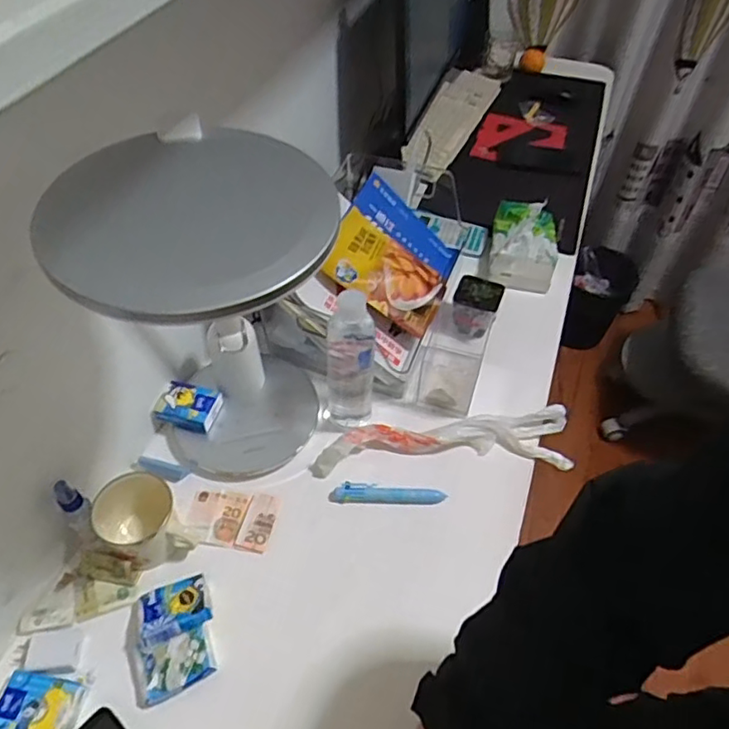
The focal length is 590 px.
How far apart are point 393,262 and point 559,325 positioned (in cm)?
45.8

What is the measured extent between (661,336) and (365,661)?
1407mm

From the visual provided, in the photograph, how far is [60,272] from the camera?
51.6cm

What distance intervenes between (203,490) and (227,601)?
0.149 meters

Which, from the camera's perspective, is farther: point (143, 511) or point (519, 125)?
point (519, 125)

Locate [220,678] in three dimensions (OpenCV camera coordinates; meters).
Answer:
(-0.146, 0.318, 0.601)

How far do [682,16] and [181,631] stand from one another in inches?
61.20

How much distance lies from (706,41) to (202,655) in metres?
1.630

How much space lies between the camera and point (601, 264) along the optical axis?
2.011 metres

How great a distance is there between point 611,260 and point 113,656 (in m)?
1.894

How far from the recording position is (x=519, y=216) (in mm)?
1021

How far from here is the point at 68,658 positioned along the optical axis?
2.026 ft

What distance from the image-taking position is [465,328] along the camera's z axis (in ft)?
2.989

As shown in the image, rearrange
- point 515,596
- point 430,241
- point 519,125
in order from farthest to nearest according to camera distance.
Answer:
point 519,125
point 430,241
point 515,596

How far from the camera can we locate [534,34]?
1.674 metres

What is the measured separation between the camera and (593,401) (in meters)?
1.956

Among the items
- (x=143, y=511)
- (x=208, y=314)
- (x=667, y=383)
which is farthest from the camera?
(x=667, y=383)

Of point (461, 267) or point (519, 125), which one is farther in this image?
point (519, 125)

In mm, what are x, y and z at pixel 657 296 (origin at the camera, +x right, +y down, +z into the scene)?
(991, -232, 2031)

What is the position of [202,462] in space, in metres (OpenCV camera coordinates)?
(-0.210, 0.127, 0.767)

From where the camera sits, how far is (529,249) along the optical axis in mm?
976

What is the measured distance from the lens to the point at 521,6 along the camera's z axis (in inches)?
64.37

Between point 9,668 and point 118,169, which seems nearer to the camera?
point 118,169
